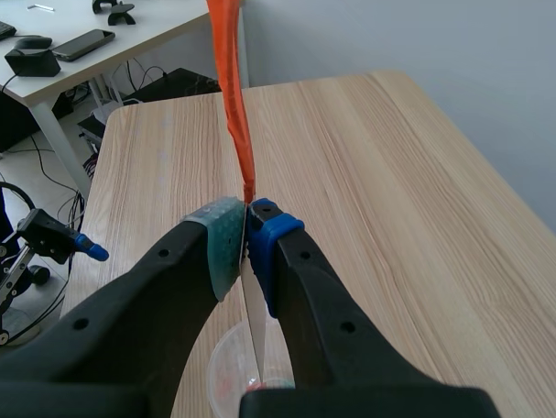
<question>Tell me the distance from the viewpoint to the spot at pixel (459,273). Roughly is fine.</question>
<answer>41 cm</answer>
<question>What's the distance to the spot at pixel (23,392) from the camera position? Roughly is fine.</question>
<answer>5 cm</answer>
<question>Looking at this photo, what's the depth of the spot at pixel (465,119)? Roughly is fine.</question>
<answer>72 cm</answer>
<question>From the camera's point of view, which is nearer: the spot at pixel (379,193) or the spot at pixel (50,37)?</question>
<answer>the spot at pixel (379,193)</answer>
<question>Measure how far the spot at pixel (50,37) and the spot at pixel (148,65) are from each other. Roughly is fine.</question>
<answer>42 cm</answer>
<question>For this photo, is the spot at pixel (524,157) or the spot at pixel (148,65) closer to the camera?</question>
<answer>the spot at pixel (524,157)</answer>
